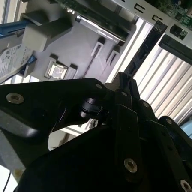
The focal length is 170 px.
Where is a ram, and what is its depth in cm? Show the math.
Position in the image: (144, 50)
Edge pixels: (127, 74), (162, 23)
Size in pixels = sqrt((162 - 127)^2 + (74 - 23)^2) = 62 px
True size: about 5.1 cm
Distance = focal length * true size / size in pixels = 170 * 5.1 / 62 = 14.0 cm
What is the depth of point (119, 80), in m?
0.139
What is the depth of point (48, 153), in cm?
6.2
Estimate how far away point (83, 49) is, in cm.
36.4
